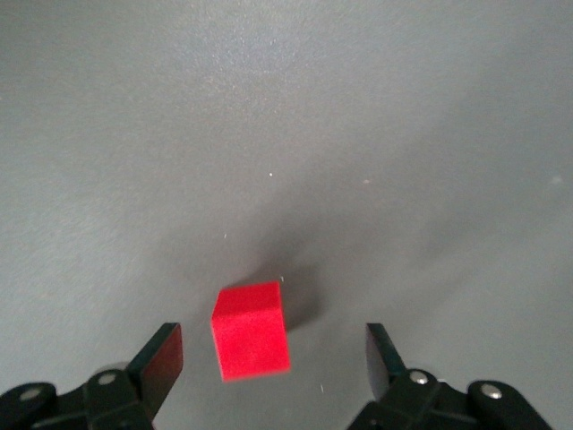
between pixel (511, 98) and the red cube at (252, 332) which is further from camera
Pixel (511, 98)
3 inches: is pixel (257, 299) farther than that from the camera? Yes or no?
Yes
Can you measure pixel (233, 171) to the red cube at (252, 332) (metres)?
0.086 metres
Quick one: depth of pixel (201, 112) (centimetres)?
18.5 centimetres
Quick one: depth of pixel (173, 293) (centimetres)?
20.1 centimetres
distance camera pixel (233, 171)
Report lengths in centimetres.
19.2 centimetres
